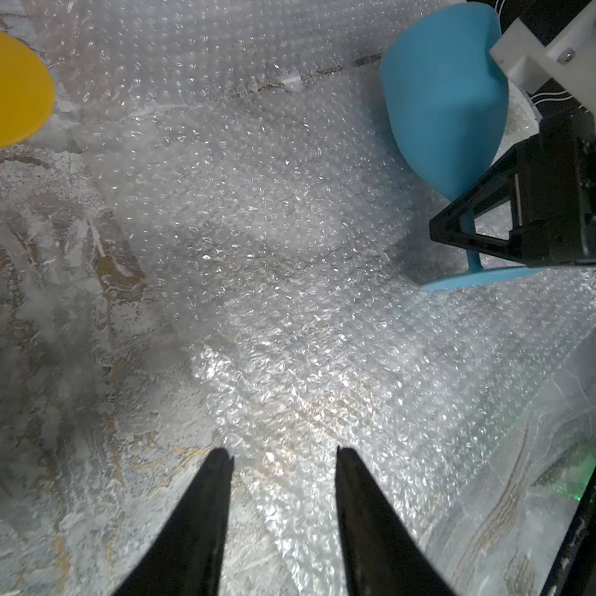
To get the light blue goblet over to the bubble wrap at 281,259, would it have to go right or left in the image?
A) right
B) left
B)
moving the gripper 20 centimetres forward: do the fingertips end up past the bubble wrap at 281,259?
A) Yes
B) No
A)
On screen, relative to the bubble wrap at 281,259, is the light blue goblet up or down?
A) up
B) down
A)
